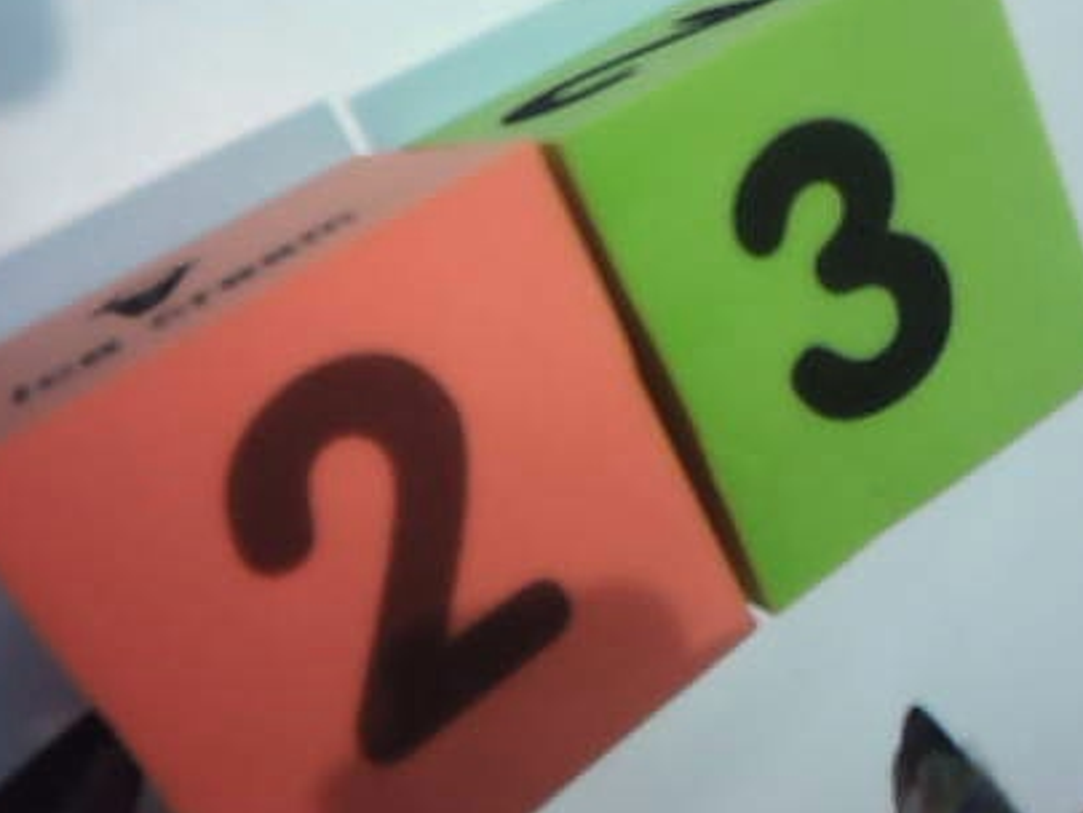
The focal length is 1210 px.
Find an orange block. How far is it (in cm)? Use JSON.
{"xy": [330, 490], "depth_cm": 9.2}
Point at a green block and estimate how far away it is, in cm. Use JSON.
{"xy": [806, 156], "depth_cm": 11.1}
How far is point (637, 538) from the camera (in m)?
0.106
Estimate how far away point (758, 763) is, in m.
0.176
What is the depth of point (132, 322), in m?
0.102
